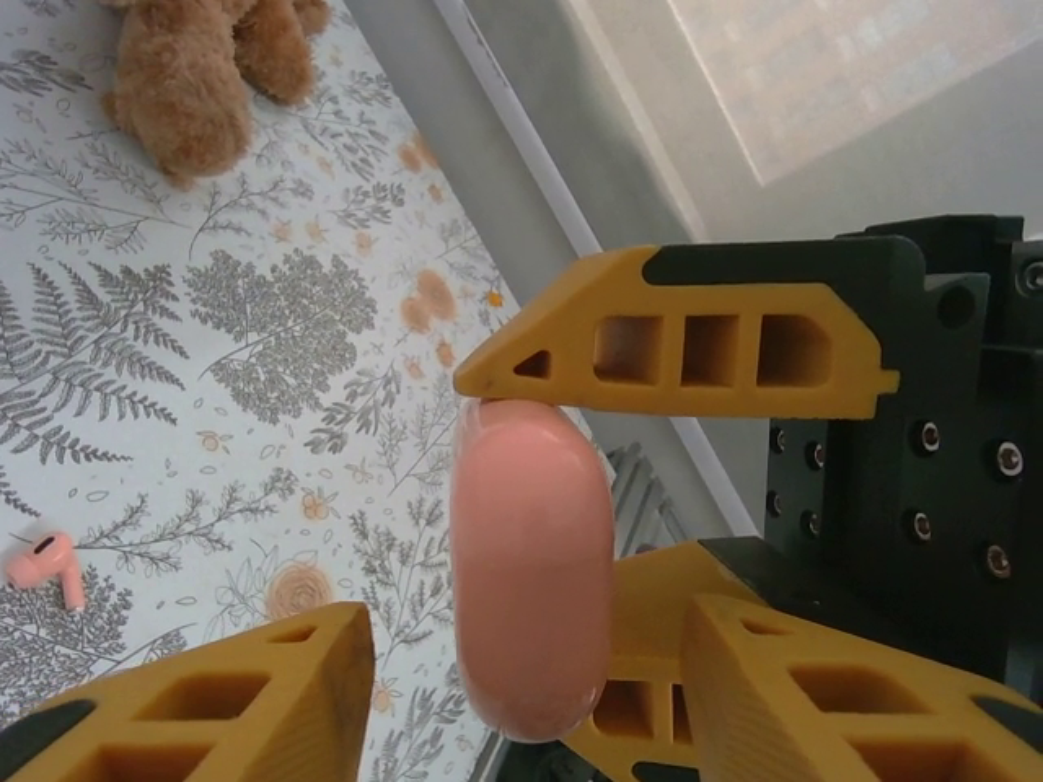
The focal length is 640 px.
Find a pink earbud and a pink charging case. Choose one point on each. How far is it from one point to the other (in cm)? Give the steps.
Pink earbud: at (46, 566), depth ≈ 23.7 cm
Pink charging case: at (530, 571), depth ≈ 7.7 cm
Difference across the image ≈ 18.2 cm
Depth difference = 23.7 − 7.7 = 16.0 cm
Distance = √(difference across the image² + depth difference²) = √(18.2² + 16.0²) = 24.2 cm
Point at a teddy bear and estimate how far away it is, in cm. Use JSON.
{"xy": [204, 74], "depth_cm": 33.0}
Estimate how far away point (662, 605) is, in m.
0.123
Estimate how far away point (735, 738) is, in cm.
7.0
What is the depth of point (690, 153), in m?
0.647
